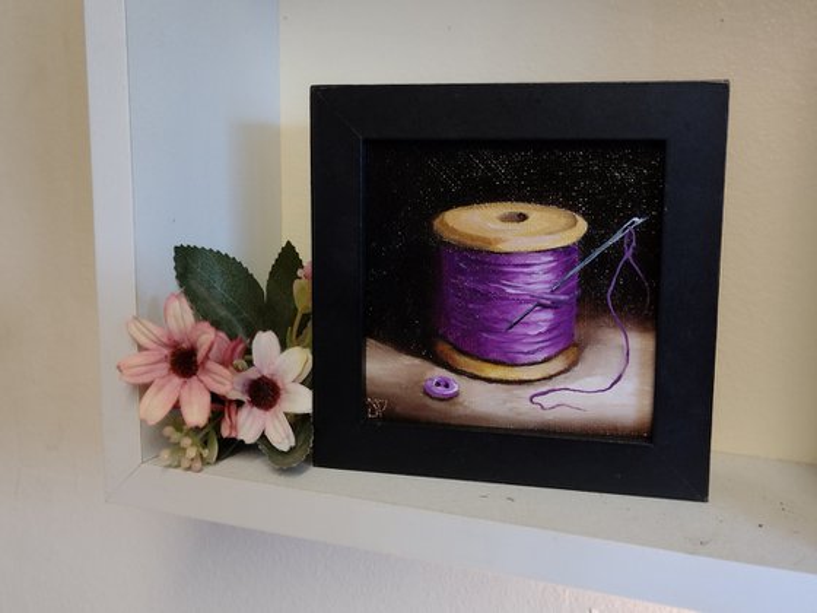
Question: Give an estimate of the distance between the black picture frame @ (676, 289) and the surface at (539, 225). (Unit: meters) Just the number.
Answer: 0.050

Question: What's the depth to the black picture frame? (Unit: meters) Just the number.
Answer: 0.313

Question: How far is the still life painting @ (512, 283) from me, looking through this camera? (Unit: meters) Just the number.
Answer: 0.326

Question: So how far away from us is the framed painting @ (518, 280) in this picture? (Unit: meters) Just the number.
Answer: 0.325

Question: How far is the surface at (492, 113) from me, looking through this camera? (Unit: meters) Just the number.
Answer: 0.318

